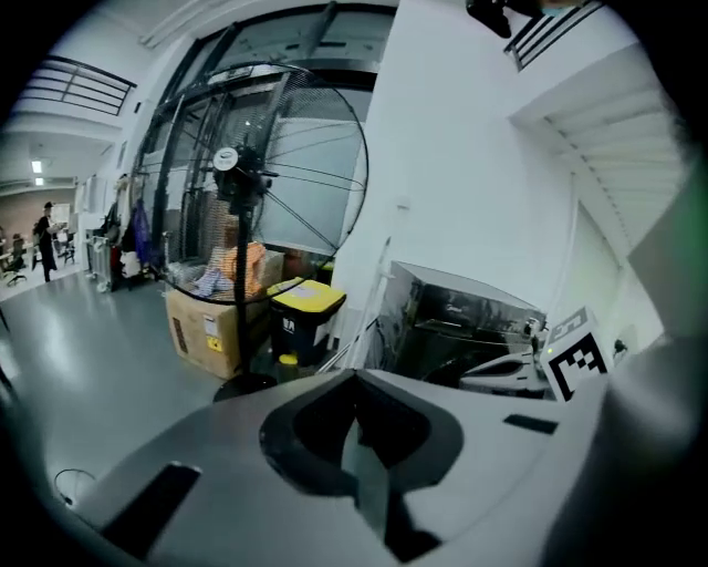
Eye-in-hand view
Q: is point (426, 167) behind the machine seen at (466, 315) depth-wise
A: yes
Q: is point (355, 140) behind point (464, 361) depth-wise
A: yes
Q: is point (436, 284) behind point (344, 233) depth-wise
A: no
